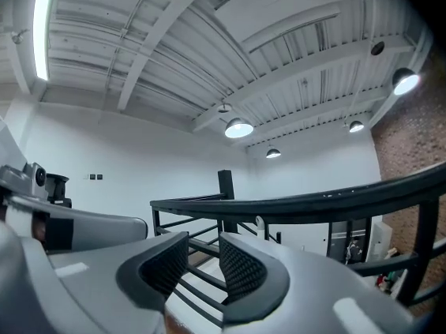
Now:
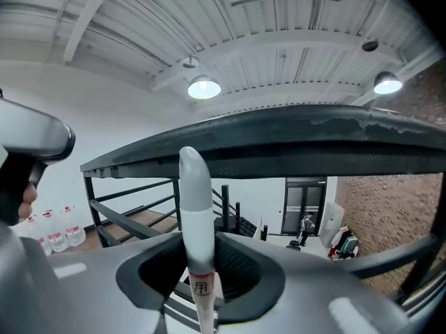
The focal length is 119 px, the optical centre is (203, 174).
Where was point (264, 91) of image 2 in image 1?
[294, 117]
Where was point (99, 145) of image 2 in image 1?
[153, 180]
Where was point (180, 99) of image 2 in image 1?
[218, 135]
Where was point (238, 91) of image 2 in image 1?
[270, 121]
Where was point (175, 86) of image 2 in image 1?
[213, 126]
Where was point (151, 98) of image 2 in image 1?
[193, 138]
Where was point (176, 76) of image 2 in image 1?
[213, 118]
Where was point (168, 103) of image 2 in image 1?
[207, 140]
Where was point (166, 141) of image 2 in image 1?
[232, 207]
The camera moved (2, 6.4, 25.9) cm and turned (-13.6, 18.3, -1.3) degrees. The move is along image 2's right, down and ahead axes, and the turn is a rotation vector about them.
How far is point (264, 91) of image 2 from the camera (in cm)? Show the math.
In image 1: (294, 117)
Lens distortion: too large to triangulate
Depth: about 281.3 cm
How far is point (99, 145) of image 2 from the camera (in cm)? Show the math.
In image 1: (153, 180)
Lens distortion: too large to triangulate
Depth: about 153.4 cm
